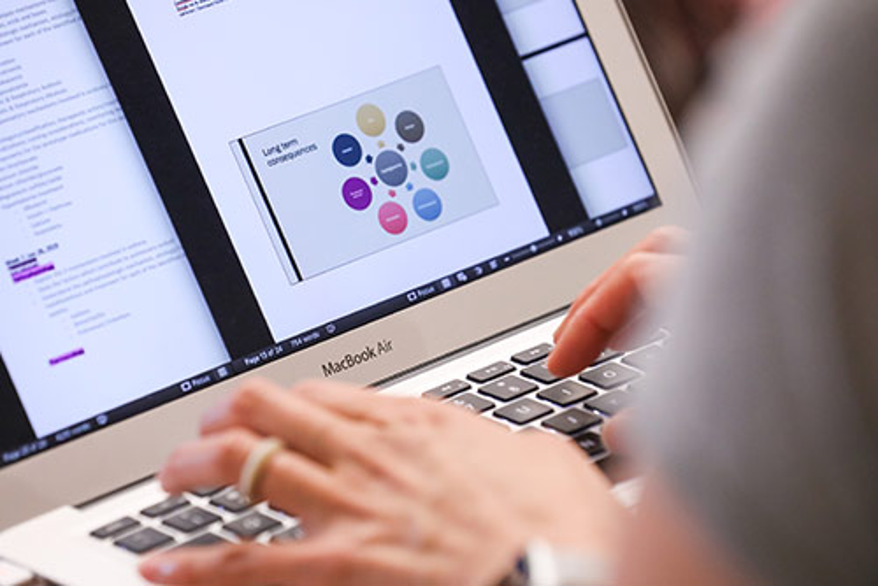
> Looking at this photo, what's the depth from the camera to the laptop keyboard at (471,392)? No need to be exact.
0.64 metres
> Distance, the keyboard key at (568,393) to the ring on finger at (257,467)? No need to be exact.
0.14 metres
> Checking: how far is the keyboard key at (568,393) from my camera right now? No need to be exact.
0.62 metres
